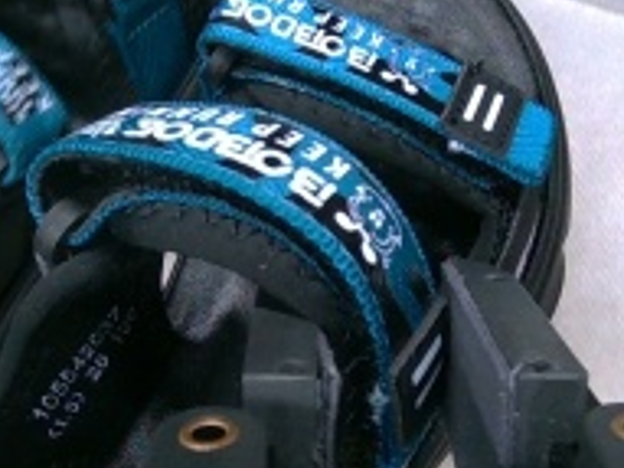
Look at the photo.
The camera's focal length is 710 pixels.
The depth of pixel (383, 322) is 0.09 m.
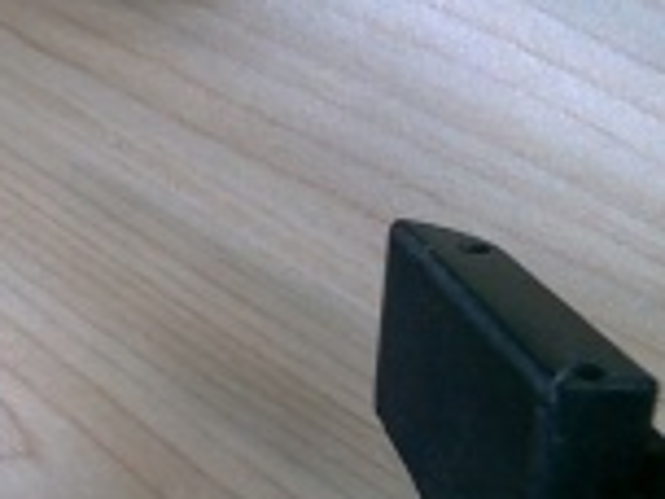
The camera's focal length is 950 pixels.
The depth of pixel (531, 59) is 0.16 m.
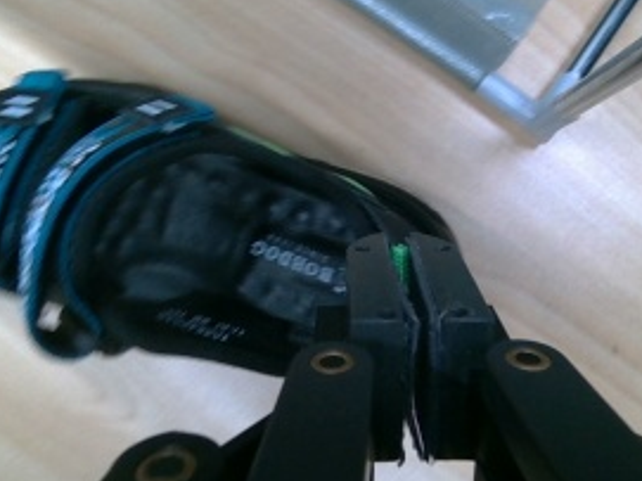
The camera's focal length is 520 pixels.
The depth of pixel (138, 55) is 0.21 m.
